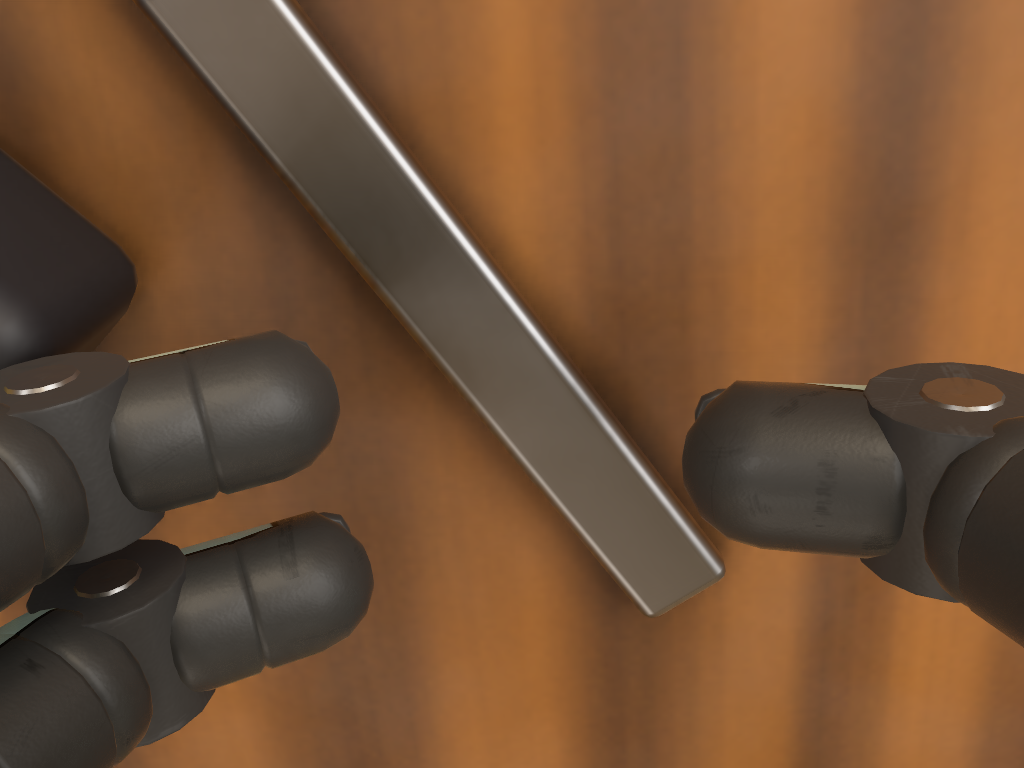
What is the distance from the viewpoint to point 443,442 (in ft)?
0.583

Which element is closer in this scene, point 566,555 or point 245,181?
point 245,181

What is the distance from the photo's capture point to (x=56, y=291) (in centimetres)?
13.4

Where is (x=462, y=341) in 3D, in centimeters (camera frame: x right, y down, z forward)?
(-0.9, -0.7, 16.1)

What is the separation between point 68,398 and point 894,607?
6.42 inches

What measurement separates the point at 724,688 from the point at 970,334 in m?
0.090

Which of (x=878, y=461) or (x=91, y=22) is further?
(x=91, y=22)

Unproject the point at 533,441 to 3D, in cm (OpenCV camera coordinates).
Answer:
(0.4, 1.1, 16.9)

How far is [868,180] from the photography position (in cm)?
15.8

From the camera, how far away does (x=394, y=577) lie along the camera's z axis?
190mm

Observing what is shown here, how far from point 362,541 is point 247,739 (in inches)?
2.34

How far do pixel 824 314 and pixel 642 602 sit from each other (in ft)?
0.216

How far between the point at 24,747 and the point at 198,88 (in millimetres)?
102

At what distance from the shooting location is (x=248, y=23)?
14.1cm

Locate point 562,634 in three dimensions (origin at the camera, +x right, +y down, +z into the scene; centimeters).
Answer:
(1.1, 5.3, 19.5)

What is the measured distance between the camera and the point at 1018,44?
15.0 cm

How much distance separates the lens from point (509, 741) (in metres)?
0.206

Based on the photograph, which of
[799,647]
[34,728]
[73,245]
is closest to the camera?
[34,728]

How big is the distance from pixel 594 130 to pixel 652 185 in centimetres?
1.4

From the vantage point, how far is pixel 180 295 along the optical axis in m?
0.166

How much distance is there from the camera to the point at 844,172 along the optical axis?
0.518 ft

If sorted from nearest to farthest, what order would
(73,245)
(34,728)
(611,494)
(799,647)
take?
(34,728)
(73,245)
(611,494)
(799,647)

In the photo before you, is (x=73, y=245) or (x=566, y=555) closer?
(x=73, y=245)
